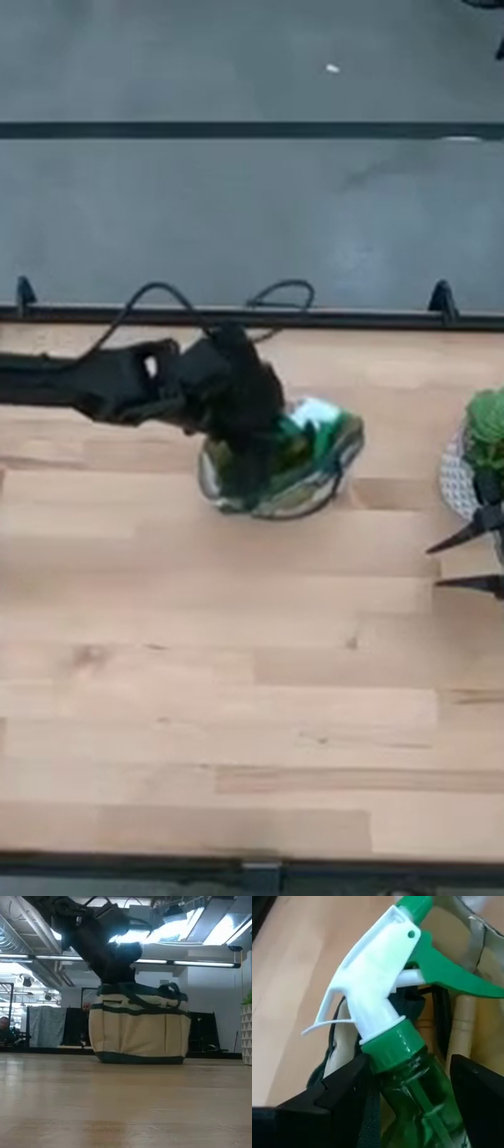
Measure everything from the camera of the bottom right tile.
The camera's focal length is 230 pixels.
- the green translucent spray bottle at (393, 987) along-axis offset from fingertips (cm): 2.4
